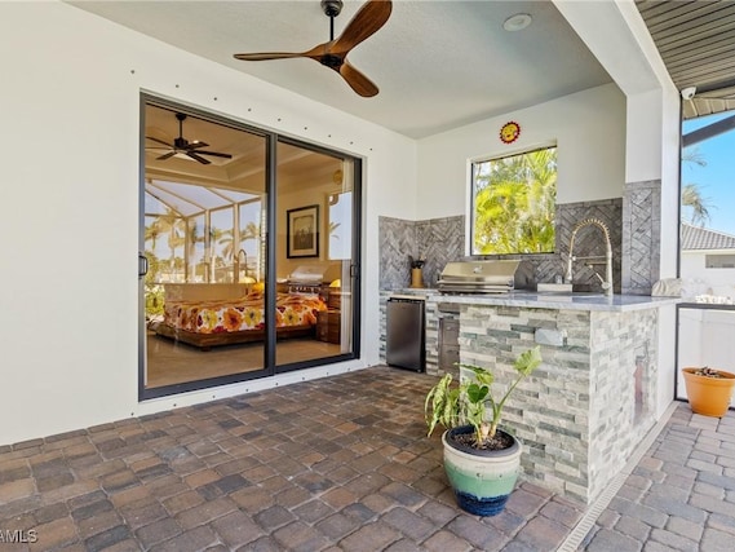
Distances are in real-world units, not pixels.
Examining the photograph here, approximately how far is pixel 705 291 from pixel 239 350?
485 cm

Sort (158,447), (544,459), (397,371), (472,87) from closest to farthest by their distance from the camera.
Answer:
1. (544,459)
2. (158,447)
3. (472,87)
4. (397,371)

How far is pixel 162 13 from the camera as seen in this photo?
2.67m

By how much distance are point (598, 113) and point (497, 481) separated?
351 cm

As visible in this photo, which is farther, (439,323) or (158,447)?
(439,323)

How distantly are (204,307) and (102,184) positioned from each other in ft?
8.43

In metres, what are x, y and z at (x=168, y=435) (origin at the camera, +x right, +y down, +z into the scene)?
(-1.32, 1.05, 2.57)

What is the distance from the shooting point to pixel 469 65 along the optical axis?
3306mm

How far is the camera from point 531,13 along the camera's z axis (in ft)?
8.64

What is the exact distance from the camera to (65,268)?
2.59m

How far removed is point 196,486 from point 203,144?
3.68 metres

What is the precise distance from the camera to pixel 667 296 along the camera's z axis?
109 inches

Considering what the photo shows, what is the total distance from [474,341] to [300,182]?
10.9ft

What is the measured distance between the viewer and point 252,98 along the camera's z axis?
3.53 meters

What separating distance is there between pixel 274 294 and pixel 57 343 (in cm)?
170

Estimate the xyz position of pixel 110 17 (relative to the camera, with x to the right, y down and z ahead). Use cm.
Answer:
(-180, -181, 271)

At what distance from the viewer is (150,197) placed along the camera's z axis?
3.32 meters

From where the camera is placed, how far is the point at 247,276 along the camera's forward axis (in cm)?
512

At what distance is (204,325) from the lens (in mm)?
4856

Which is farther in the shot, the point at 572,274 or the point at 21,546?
the point at 572,274

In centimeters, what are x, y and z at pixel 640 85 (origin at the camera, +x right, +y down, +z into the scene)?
(206, -144, 300)

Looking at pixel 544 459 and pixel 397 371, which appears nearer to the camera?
pixel 544 459

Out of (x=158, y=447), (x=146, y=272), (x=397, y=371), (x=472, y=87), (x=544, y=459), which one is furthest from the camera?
(x=397, y=371)
